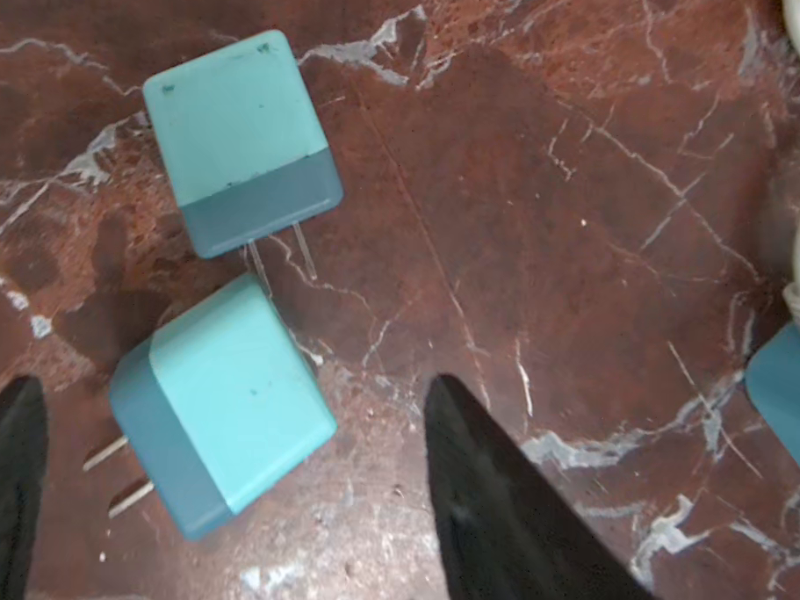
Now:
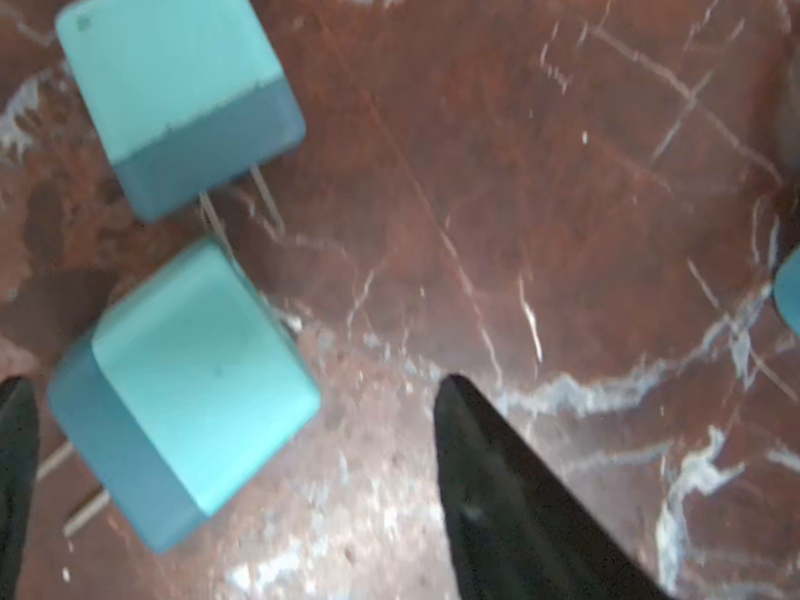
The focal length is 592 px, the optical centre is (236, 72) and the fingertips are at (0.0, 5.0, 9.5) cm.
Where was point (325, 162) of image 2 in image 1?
[353, 221]
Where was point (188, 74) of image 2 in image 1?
[250, 141]
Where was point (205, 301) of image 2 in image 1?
[244, 330]
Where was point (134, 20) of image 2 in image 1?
[209, 91]
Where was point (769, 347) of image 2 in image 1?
[738, 427]
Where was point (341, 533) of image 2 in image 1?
[343, 549]
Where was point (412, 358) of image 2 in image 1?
[416, 401]
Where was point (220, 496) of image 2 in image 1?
[246, 498]
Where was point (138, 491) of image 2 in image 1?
[178, 485]
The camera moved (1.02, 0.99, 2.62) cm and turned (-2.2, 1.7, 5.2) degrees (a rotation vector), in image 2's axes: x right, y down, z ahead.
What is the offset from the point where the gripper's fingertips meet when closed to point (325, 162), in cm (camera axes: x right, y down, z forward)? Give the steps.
Match in image 1: (353, 221)
Lens distortion: small, but non-square pixels can throw off triangulation
Estimated depth ≈ 15.2 cm
Right of the camera = (x - centre x) * depth / focal length = (325 - 236) * 15.2 / 592 = 2.3 cm
Down from the camera = (y - centre y) * depth / focal length = (162 - 72) * 15.2 / 592 = 2.3 cm
Offset = (right, down, depth) - fingertips = (2.3, 2.3, 15.2) - (0.0, 5.0, 9.5) = (2.3, -2.7, 5.7) cm
Would closing now pinch that exact spot? no
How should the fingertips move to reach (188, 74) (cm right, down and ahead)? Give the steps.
Match in image 1: (250, 141)
Lens distortion: small
Without the rotation = (250, 141) rotated by (2.2, -1.7, -5.2) degrees = (238, 117)
Parallax in x = 238 - 188 = 50 px
Pixels from centre = 238 - 236 = 2 px
Depth = (focal length * move right - pixels from centre * move ahead) / parallax = (592 * 1.02 - 2 * 2.62) / 50 = (603.84 - 5.24) / 50 = 598.6 / 50 = 12.0 cm
Right of the camera = (x - centre x) * depth / focal length = (188 - 236) * 12.0 / 592 = -1.0 cm
Down from the camera = (y - centre y) * depth / focal length = (74 - 72) * 12.0 / 592 = 0.0 cm
Offset = (right, down, depth) - fingertips = (-1.0, 0.0, 12.0) - (0.0, 5.0, 9.5) = (-1.0, -5.0, 2.5) cm
Would closing now pinch that exact spot? no
